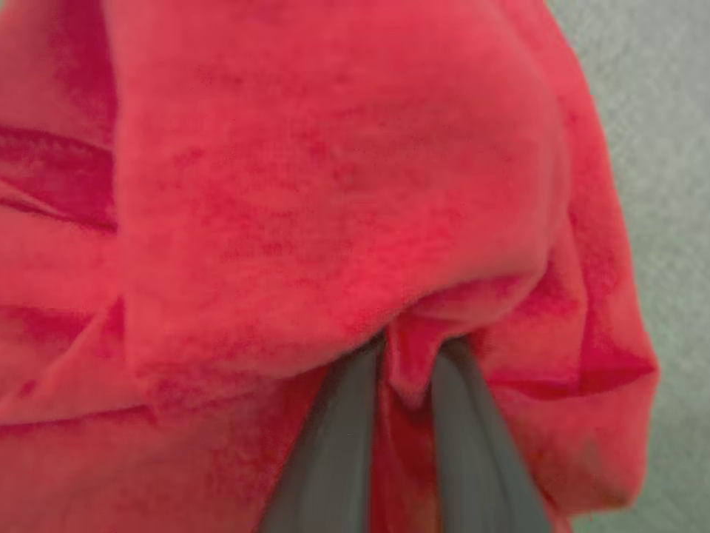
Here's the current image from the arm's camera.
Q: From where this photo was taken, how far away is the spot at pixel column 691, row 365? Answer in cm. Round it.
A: The camera sees the spot at pixel column 691, row 365 at a depth of 9 cm.
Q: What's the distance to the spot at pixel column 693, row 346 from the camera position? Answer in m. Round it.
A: The z-distance from the camera to the spot at pixel column 693, row 346 is 0.09 m.
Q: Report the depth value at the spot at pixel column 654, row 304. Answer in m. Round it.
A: The camera sees the spot at pixel column 654, row 304 at a depth of 0.09 m.
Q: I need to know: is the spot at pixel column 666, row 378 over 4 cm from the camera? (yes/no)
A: Yes
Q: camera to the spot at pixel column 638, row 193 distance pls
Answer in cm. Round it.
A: The distance between the lens and the spot at pixel column 638, row 193 is 9 cm.
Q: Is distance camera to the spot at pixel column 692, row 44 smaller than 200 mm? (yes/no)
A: Yes
